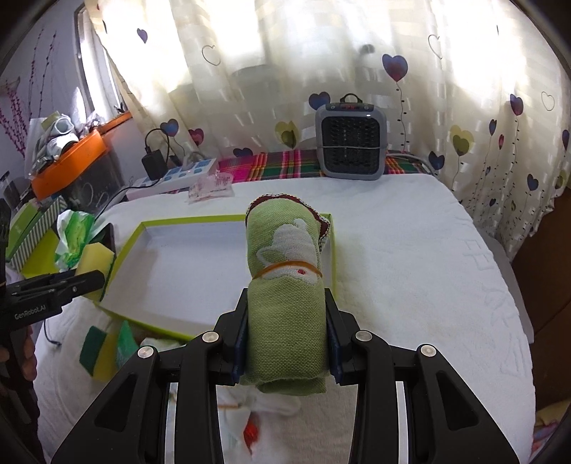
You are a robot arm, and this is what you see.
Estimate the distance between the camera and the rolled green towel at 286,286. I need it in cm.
~9.7 cm
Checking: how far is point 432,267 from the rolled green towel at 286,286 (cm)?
~19.9 cm
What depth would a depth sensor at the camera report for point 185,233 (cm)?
~28.3 cm
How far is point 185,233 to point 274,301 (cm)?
~23.4 cm
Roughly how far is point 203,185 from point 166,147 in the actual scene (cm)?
~20.2 cm
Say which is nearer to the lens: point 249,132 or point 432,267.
Point 432,267
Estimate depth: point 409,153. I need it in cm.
~43.4 cm
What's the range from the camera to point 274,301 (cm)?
~9.4 cm
